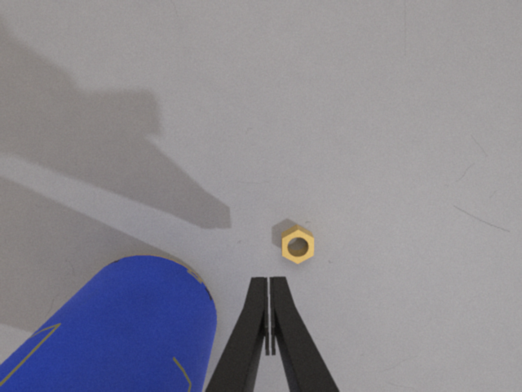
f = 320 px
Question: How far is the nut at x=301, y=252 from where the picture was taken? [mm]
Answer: Depth: 167 mm.

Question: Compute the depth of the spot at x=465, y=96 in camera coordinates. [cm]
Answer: It's about 15.1 cm away.

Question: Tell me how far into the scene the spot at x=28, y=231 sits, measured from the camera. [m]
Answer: Around 0.171 m.

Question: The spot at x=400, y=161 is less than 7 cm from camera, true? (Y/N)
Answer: N.

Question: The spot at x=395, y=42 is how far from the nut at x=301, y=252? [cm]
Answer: It comes to 10.9 cm.

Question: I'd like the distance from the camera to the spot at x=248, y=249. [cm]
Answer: Around 17.2 cm.

